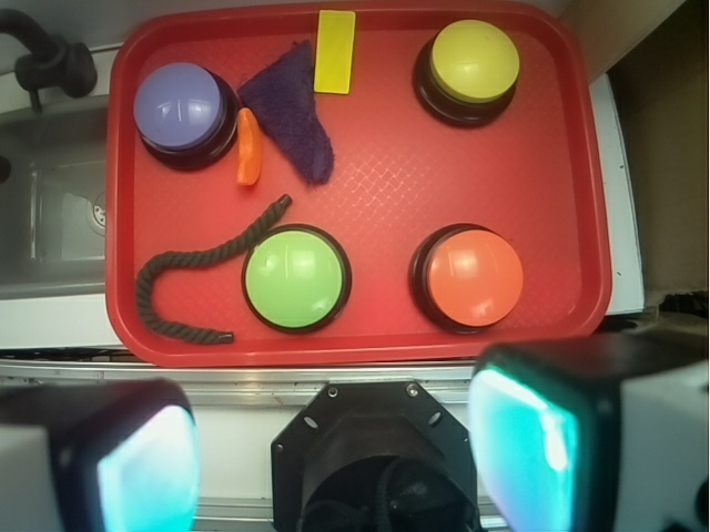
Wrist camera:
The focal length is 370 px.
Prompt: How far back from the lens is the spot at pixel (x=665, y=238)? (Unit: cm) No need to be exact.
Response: 28 cm

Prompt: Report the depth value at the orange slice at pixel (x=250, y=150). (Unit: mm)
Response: 285 mm

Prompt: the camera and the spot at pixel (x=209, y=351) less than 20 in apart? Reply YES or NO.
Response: YES

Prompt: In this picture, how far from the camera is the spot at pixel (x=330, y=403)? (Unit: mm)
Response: 266 mm

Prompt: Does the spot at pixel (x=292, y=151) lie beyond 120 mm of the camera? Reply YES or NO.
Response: YES

